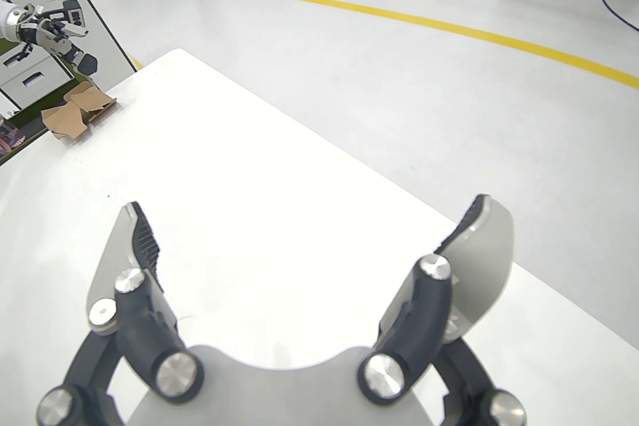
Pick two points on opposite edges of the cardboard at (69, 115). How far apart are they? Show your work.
Physical span: about 13.8 cm
Edges: (51, 131), (101, 91)
Apparent span = sqrt((101 - 51)^2 + (131 - 91)^2) = 64 px
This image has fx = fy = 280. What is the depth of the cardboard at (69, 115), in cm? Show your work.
Depth = focal length * physical span / apparent span = 280 * 13.8 / 64 = 60.4 cm
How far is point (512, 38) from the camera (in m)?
1.48
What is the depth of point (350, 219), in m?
0.34
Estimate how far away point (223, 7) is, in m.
2.46
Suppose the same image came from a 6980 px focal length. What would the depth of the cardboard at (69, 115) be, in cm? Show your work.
Depth = focal length * physical span / apparent span = 6980 * 13.8 / 64 = 1505.1 cm
